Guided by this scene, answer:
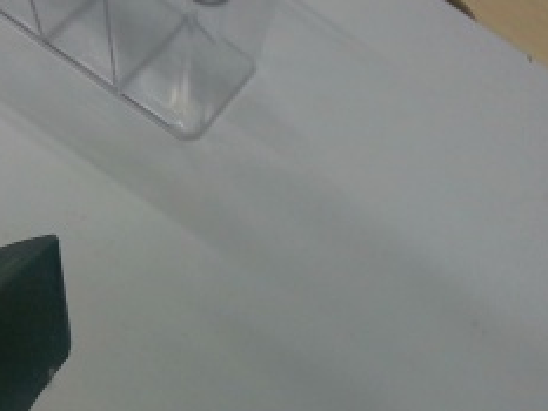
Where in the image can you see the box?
(132, 19)

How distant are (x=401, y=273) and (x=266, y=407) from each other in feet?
0.273

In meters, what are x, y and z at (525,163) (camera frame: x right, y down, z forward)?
(0.130, -0.022, 0.267)

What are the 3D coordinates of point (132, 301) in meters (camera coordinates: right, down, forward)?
(-0.056, 0.038, 0.199)

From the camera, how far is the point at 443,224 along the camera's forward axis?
243 mm

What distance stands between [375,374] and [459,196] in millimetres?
98

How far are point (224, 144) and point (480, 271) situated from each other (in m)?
0.132

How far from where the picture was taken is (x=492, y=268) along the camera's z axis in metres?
0.240

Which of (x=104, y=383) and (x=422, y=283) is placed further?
(x=422, y=283)

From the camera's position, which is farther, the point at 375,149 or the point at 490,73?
the point at 490,73

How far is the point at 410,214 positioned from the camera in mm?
241

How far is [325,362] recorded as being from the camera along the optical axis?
0.677ft

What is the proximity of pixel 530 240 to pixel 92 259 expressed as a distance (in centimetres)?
20.3

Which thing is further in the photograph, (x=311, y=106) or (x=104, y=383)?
(x=311, y=106)

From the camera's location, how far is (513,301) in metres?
0.235

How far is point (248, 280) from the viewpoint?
212 mm

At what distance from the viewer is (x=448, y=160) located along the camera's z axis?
10.12 inches

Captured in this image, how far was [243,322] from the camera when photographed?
20.6cm
